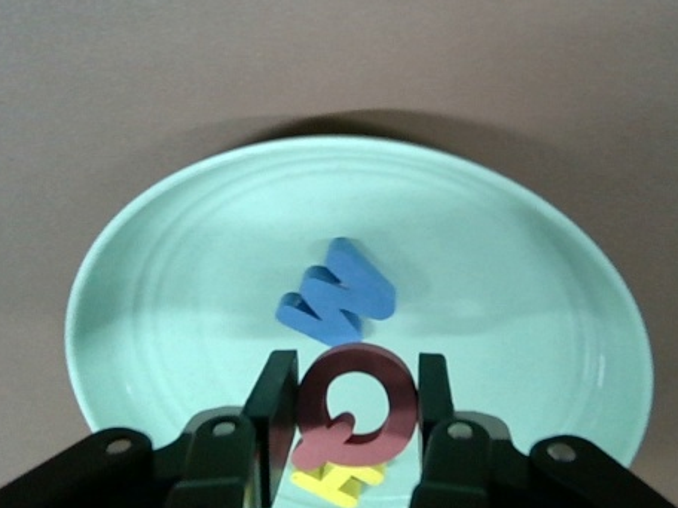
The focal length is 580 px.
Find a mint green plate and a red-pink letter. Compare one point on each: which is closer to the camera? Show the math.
Mint green plate: pixel (509, 293), depth ≈ 20.2 cm
Red-pink letter: pixel (330, 441), depth ≈ 14.9 cm
Comparison: 14.9 < 20.2
Closer to the camera: red-pink letter
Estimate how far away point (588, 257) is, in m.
0.169
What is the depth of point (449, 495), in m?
0.092
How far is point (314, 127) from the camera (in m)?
0.184
